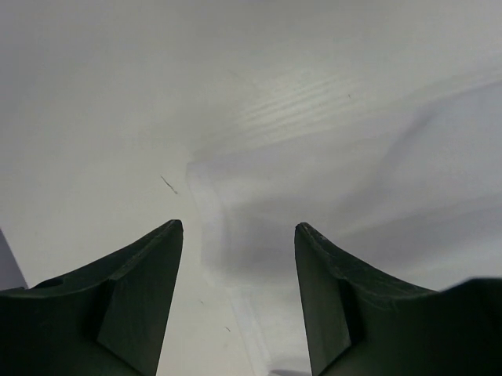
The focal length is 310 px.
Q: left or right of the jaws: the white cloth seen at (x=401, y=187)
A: Right
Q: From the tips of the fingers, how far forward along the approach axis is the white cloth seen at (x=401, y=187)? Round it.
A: 1 in
